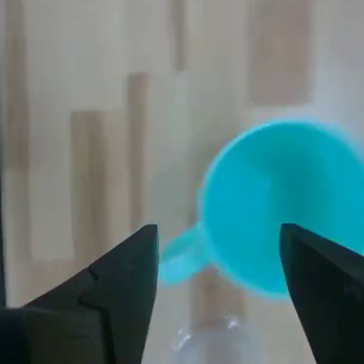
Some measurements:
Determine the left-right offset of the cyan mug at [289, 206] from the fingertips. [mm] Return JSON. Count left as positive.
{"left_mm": -47}
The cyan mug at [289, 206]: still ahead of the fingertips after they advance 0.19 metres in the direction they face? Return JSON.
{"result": false}
